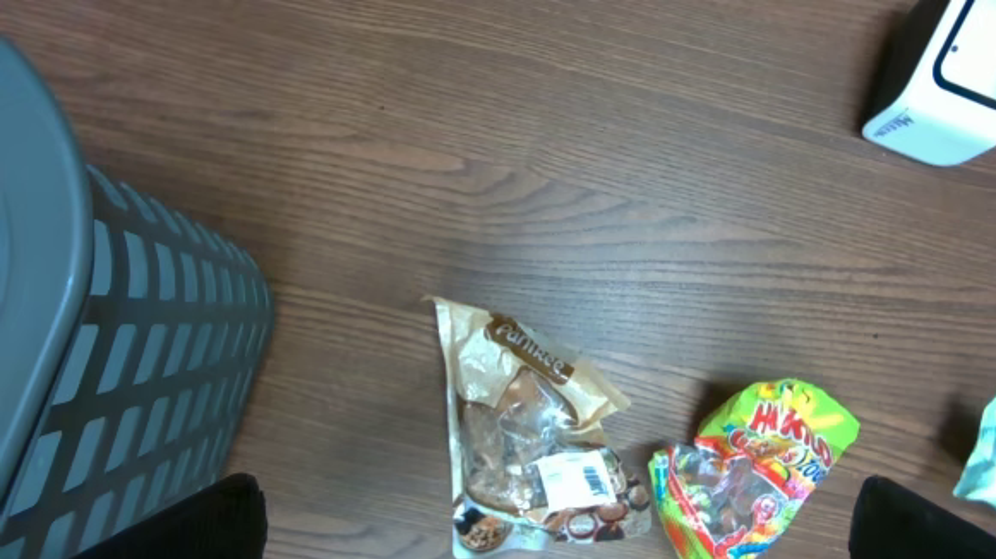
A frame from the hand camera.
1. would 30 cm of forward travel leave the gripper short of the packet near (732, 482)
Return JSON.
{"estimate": false}
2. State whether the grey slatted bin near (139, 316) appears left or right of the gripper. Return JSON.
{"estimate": "left"}
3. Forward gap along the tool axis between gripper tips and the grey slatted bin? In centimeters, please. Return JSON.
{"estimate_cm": 12.2}
